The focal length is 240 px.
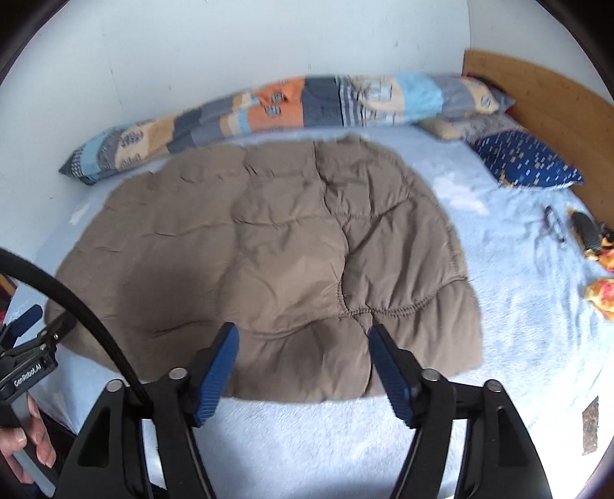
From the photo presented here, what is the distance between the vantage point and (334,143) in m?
0.289

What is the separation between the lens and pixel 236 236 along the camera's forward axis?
190 millimetres

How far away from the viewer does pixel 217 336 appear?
3.77 inches

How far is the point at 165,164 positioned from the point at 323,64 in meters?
1.000

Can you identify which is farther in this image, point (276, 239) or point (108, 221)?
point (108, 221)

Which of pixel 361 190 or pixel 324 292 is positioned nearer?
pixel 324 292

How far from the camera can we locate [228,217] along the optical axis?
0.206 meters

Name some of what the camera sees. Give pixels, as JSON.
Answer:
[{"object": "dark blue dotted pillow", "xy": [530, 161]}, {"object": "wooden headboard", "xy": [557, 104]}]

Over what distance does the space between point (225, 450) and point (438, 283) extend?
0.225 m

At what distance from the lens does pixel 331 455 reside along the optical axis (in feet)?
0.482

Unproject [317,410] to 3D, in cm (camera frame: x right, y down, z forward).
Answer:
(1.2, 12.3, 17.2)

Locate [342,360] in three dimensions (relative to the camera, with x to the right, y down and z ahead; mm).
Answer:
(25, 61, 141)

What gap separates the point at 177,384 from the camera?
0.211 feet

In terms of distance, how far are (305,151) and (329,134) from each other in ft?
1.300

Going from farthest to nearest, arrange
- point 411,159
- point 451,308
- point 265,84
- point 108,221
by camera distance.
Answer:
point 265,84 > point 411,159 > point 108,221 > point 451,308

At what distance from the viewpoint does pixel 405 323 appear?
0.143 meters

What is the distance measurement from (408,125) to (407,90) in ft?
0.545

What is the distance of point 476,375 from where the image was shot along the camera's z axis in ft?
0.532
